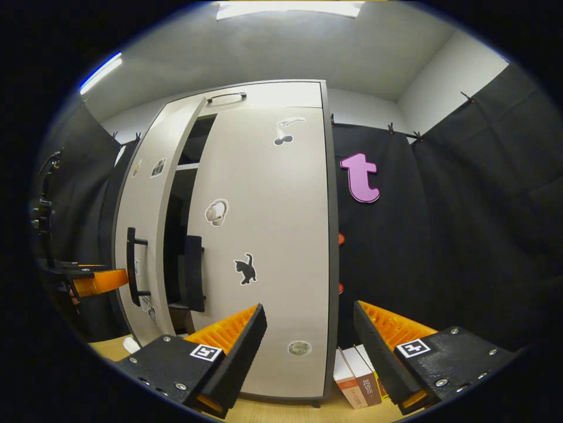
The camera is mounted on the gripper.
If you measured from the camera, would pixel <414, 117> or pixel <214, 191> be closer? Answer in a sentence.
Between pixel <414, 117> and pixel <214, 191>, the lens is nearest to pixel <214, 191>.
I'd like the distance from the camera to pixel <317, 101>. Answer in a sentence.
The distance between the lens and pixel <317, 101> is 403mm.
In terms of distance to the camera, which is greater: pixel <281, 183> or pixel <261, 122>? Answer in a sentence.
Of pixel <281, 183> and pixel <261, 122>, the camera is farther from pixel <261, 122>.
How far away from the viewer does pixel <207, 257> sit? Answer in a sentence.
Pixel <207, 257> lies at roughly 317mm from the camera.
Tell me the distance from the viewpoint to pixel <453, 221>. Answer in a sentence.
The camera sees pixel <453, 221> at a depth of 566mm.
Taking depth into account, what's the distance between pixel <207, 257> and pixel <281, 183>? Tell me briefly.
Straight-line distance, pixel <207, 257> to pixel <281, 183>: 208mm.
